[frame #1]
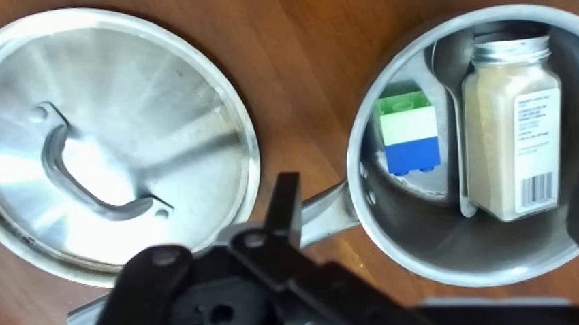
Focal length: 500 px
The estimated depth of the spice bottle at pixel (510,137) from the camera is 26.2 centimeters.
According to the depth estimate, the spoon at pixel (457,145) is 30.1 centimeters from the camera.
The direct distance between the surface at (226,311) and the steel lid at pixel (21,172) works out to 28.3 centimeters.
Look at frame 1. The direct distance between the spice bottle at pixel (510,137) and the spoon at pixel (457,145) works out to 4.3 centimeters.
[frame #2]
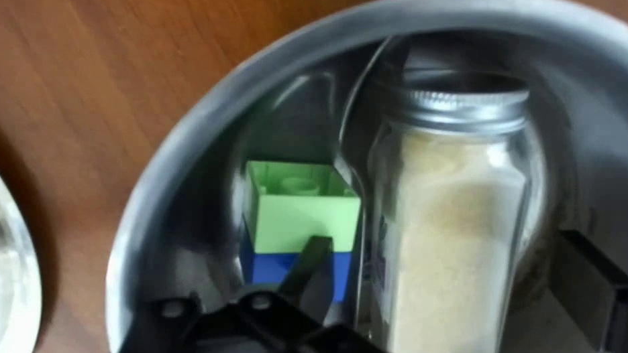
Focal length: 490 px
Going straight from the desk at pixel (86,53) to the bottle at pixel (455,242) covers 13.5 centimeters.
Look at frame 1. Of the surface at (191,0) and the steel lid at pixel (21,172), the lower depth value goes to the surface at (191,0).
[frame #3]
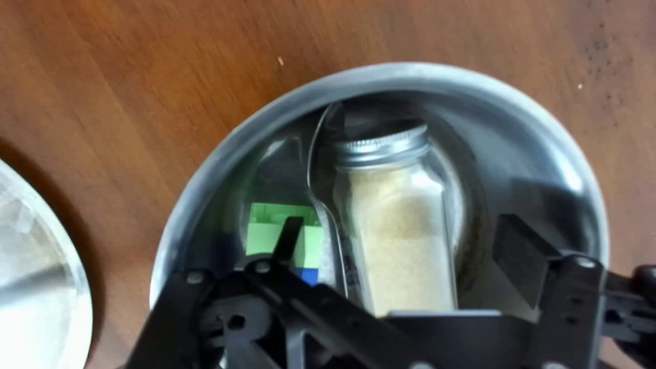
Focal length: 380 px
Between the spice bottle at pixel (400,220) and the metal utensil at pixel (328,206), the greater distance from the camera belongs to the metal utensil.
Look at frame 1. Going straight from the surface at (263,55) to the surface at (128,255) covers 17.6 centimeters.
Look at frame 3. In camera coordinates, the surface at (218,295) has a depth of 10.8 centimeters.
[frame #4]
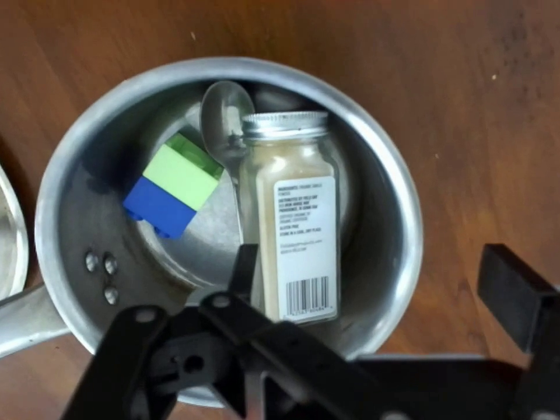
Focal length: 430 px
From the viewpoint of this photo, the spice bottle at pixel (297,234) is 19.9 centimeters away.
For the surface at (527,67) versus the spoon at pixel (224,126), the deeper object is the surface at (527,67).
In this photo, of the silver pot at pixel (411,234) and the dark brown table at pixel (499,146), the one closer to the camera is the silver pot.
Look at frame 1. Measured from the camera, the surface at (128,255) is 37.4 centimeters away.
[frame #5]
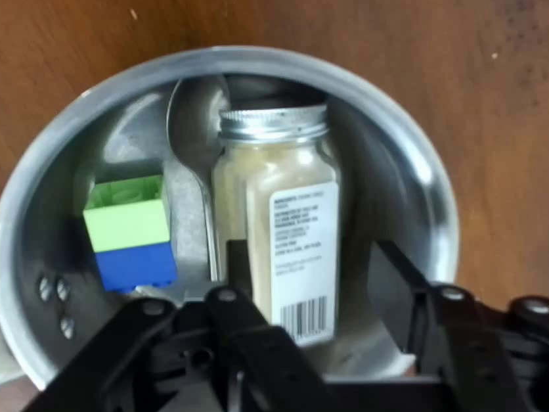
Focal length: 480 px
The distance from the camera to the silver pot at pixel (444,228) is 17.3 centimeters.
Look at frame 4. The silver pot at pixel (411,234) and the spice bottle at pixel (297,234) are 5.4 centimeters apart.
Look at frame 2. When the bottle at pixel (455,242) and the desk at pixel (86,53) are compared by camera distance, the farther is the desk.
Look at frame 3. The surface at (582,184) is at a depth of 13.4 centimeters.
